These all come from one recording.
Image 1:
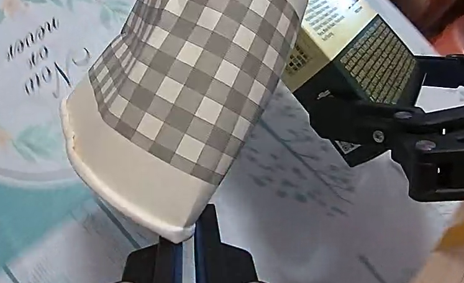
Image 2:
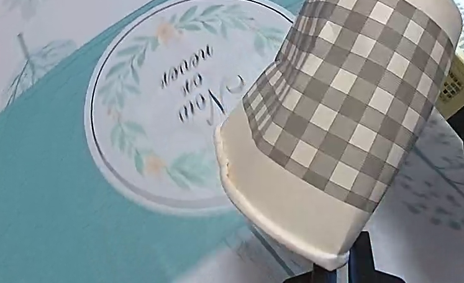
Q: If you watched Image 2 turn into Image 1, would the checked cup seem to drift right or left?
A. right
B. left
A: B.
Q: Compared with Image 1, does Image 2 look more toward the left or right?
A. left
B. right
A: A.
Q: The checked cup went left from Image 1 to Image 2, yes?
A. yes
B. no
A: B.
